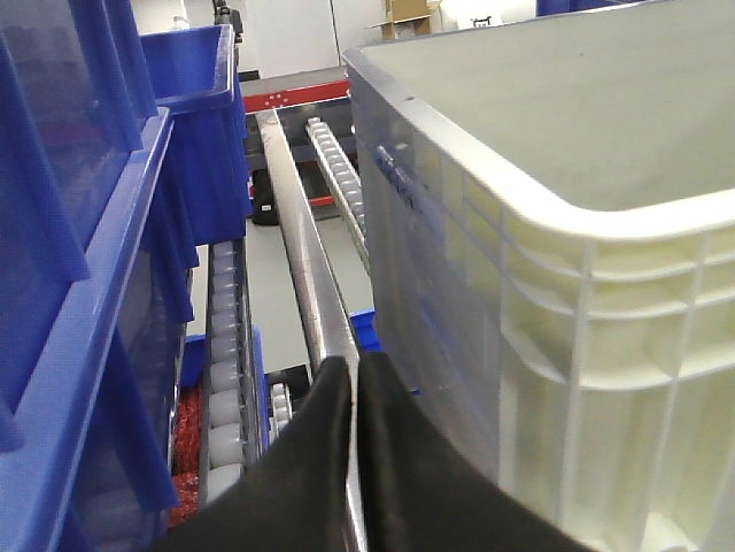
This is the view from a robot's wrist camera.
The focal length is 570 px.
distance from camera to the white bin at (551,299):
6.3 inches.
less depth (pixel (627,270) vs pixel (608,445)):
Pixel (627,270).
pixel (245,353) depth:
19.3 inches.
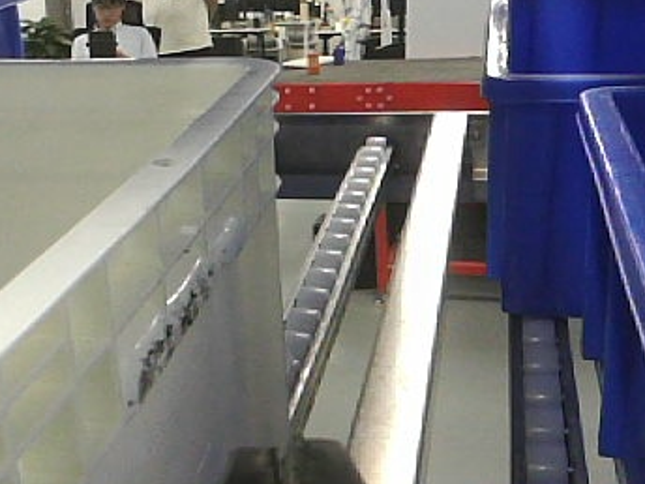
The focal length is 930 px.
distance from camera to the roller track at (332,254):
31.2 inches.
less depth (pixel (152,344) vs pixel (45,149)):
Pixel (152,344).
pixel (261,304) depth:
14.9 inches.
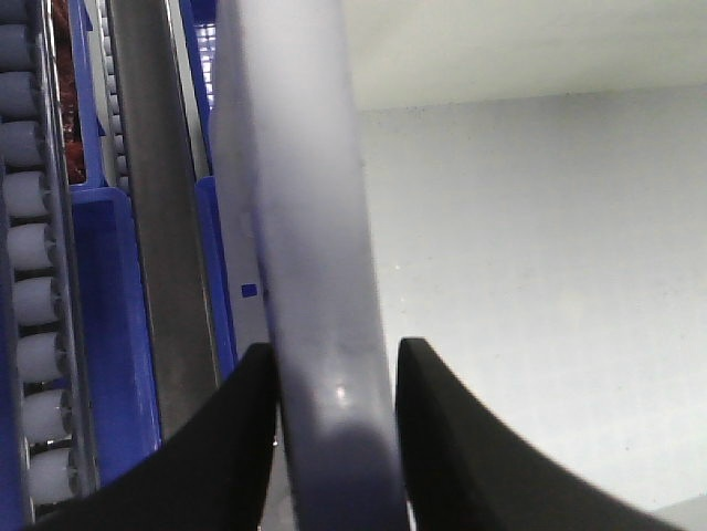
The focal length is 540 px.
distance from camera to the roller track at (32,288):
13.6 inches.
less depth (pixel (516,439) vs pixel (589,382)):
Pixel (516,439).
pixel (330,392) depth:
3.4 inches.
